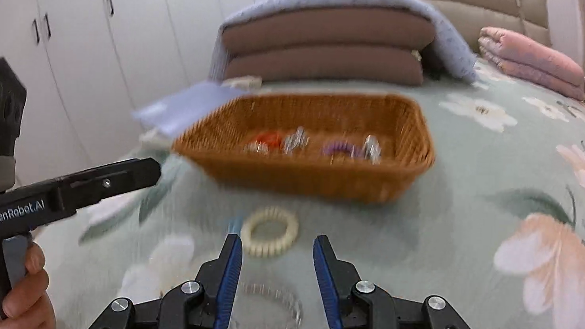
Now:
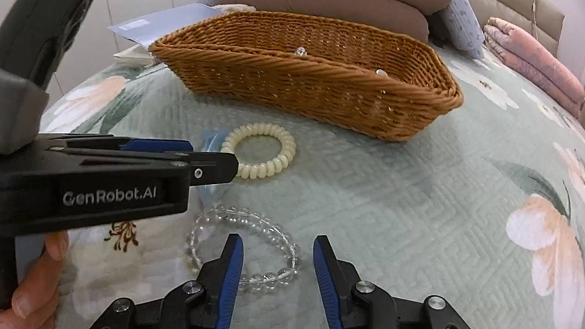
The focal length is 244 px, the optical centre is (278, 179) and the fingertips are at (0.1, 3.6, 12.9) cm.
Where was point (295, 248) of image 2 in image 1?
[299, 304]
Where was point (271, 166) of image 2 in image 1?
[279, 244]
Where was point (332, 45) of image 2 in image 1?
[328, 117]
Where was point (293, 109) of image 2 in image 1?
[295, 190]
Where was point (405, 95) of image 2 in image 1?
[378, 173]
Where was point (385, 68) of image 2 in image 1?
[378, 129]
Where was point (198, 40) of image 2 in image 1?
[213, 131]
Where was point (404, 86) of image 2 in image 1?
[377, 164]
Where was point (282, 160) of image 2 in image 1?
[287, 237]
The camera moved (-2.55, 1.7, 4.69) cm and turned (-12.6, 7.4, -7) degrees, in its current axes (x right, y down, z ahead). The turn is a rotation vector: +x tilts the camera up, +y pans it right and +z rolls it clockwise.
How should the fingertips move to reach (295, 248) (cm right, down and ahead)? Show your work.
Same point in image 1: (299, 304)
Lens distortion: significant, but it mostly cancels in the depth
Corrected for the turn = (299, 304) rotated by (12.6, -7.4, 7) degrees = (256, 242)
Disparity in x = 256 - 295 = -39 px
Pixels from centre = 256 - 278 = -22 px
Depth = (focal length * move right - pixels from centre * move ahead) / disparity = (244 * (-2.55) - (-22) * 4.69) / (-39) = (-622.2 - (-103.18)) / (-39) = -519.02 / (-39) = 13.3 cm
Right of the camera: about 1.0 cm
Down from the camera: about 3.9 cm
Offset = (right, down, depth) - fingertips = (1.0, 3.9, 13.3) - (0.1, 3.6, 12.9) = (0.9, 0.3, 0.4) cm
If I closed now, would that point be between the fingertips? yes
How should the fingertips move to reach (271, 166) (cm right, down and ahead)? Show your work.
Same point in image 1: (279, 244)
Lens distortion: small
Corrected for the turn = (279, 244) rotated by (12.6, -7.4, 7) degrees = (243, 187)
Disparity in x = 243 - 271 = -28 px
Pixels from centre = 243 - 278 = -35 px
Depth = (focal length * move right - pixels from centre * move ahead) / disparity = (244 * (-2.55) - (-35) * 4.69) / (-28) = (-622.2 - (-164.15)) / (-28) = -458.05 / (-28) = 16.4 cm
Right of the camera = (x - centre x) * depth / focal length = (271 - 278) * 16.4 / 244 = -0.5 cm
Down from the camera = (y - centre y) * depth / focal length = (166 - 179) * 16.4 / 244 = -0.9 cm
Offset = (right, down, depth) - fingertips = (-0.5, -0.9, 16.4) - (0.1, 3.6, 12.9) = (-0.6, -4.5, 3.5) cm
If I closed now, would that point be between the fingertips? no
